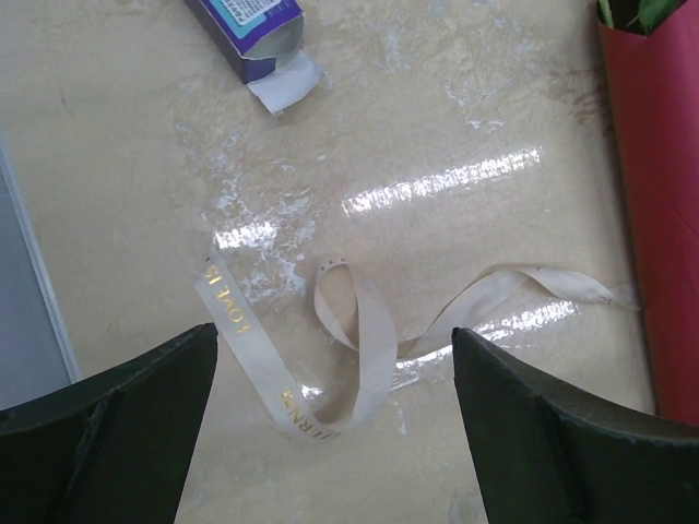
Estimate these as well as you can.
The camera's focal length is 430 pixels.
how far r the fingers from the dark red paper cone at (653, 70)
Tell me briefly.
About 0.279 meters.
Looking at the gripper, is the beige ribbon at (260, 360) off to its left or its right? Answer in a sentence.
The answer is left.
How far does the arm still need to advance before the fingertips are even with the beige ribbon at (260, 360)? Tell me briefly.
0.067 meters or so.
